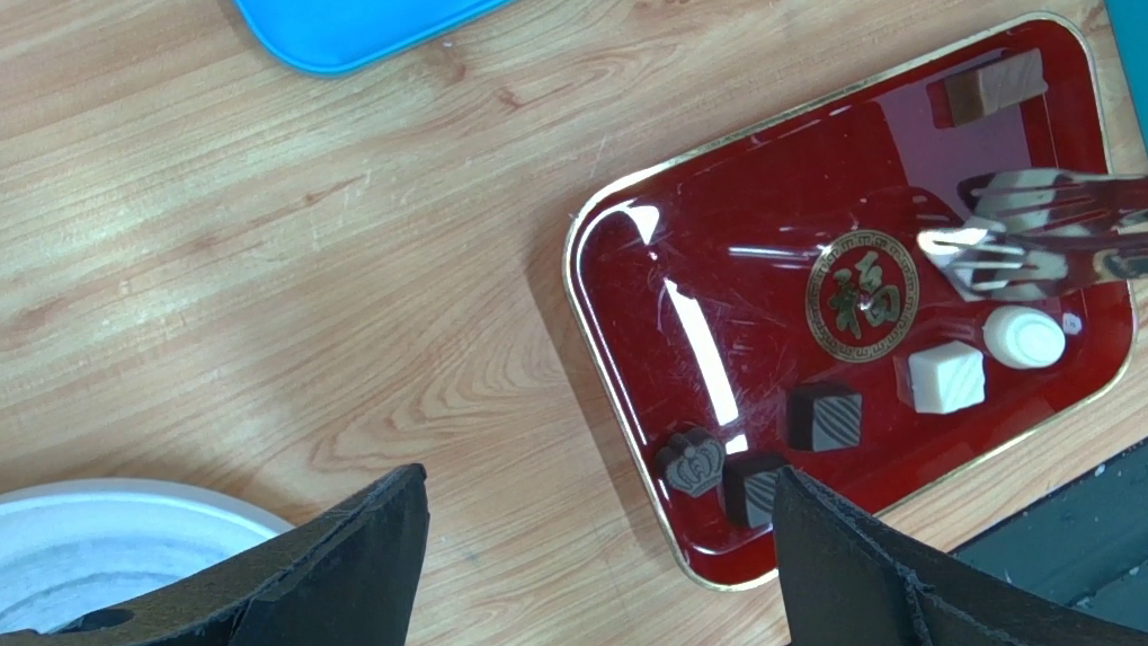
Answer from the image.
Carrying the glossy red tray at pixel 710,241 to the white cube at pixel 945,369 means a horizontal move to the right in the frame.
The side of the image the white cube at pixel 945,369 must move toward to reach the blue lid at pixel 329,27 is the left.
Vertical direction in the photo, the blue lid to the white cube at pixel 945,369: down.
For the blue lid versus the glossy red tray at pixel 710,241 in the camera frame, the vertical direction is up.
